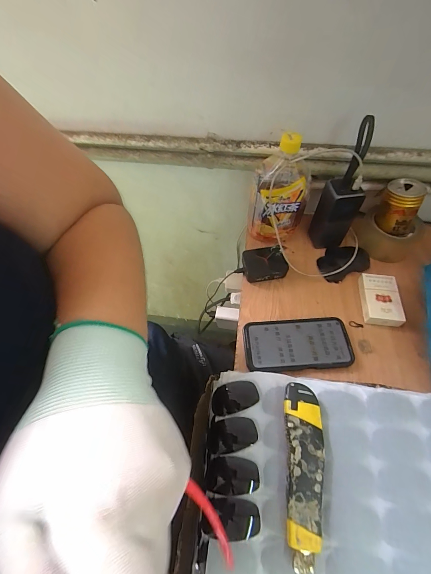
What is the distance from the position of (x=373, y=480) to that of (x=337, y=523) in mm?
58

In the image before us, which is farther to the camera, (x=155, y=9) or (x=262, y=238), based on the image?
(x=262, y=238)

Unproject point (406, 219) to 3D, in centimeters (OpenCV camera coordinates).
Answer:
(33.3, -11.8, 50.5)

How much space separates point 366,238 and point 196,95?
41.6cm

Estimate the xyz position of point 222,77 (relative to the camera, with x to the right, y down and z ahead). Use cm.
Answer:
(1.1, -33.4, 46.1)

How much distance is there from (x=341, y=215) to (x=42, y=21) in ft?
1.761

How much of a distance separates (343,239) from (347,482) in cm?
41.3

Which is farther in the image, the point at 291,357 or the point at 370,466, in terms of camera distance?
the point at 291,357

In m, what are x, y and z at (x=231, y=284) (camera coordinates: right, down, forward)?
(0.034, -0.006, 0.614)

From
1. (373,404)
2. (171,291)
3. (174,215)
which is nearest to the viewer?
(373,404)

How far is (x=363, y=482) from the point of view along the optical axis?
0.973 feet

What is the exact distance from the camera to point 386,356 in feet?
1.504

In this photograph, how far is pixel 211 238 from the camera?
30.01 inches

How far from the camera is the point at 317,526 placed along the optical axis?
0.866ft

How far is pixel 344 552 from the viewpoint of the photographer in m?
0.267

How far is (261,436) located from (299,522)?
0.078 m

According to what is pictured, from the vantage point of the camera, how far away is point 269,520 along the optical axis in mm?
279

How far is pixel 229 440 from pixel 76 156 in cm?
33.8

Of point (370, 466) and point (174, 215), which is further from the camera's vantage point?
point (174, 215)

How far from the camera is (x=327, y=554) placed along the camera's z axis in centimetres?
26.7

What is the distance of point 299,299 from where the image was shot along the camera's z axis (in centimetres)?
51.4

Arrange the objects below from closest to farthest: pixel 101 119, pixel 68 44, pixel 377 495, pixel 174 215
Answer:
pixel 377 495 → pixel 68 44 → pixel 101 119 → pixel 174 215

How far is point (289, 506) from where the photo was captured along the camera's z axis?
0.269m
